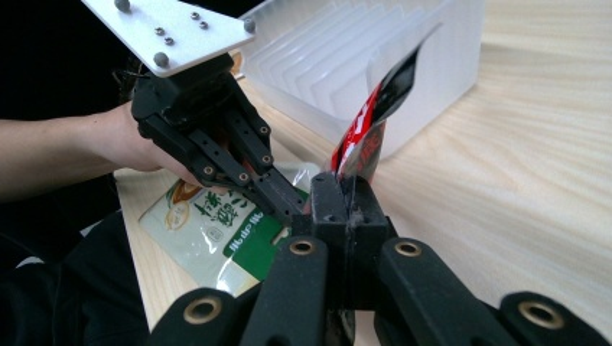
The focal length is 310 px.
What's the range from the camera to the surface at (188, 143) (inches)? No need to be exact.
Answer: 8 inches.
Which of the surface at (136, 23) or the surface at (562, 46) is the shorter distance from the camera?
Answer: The surface at (136, 23) is closer to the camera.
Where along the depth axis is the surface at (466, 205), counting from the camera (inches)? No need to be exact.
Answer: Maybe 8 inches.
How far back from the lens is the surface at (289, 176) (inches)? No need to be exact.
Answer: 10 inches from the camera.
